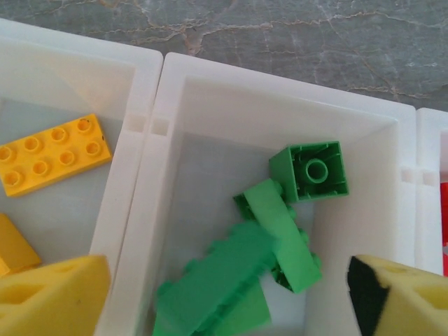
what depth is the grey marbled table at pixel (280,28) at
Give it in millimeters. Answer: approx. 222 mm
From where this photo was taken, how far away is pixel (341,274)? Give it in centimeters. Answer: approx. 16.0 cm
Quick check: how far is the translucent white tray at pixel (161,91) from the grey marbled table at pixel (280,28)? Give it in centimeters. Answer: approx. 15.4 cm
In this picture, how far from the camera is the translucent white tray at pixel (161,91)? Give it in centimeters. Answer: approx. 11.5 cm
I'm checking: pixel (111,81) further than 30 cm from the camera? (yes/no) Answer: no
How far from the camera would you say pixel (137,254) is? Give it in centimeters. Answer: approx. 10.1 cm
